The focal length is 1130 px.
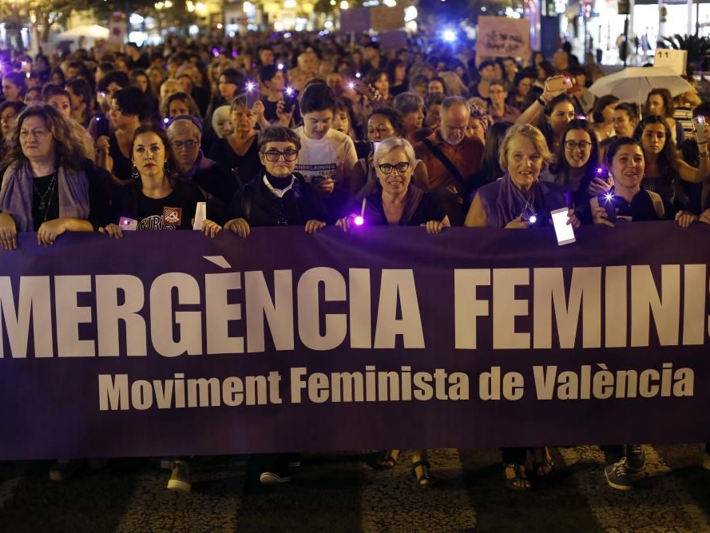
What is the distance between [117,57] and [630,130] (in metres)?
13.2

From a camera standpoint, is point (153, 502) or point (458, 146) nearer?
point (153, 502)

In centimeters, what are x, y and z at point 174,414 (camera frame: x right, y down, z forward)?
(-86, 70, 538)

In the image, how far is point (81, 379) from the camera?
5.34 m

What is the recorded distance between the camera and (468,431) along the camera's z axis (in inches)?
213

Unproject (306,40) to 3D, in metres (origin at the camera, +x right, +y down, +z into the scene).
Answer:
(-1.48, -6.87, 34.50)

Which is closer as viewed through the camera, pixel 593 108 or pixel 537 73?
pixel 593 108

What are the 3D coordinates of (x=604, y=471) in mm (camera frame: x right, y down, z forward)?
(1279, 1049, 5817)

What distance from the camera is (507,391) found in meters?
5.38

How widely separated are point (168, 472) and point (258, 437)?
73 cm

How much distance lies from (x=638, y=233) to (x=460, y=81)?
8.61 m

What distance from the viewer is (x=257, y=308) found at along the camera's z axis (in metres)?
5.33

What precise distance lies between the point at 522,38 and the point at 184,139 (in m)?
10.8

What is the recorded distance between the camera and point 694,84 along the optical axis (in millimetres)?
16082

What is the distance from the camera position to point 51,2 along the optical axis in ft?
134

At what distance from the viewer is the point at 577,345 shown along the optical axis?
211 inches

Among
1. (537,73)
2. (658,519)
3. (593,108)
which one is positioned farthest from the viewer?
(537,73)

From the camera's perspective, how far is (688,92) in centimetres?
1199

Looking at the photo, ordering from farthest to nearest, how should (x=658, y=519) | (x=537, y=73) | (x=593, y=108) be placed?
(x=537, y=73), (x=593, y=108), (x=658, y=519)

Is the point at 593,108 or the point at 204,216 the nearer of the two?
the point at 204,216

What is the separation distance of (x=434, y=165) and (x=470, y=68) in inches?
533

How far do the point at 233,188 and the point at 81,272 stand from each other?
2.57 m

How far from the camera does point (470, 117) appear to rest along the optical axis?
881 cm
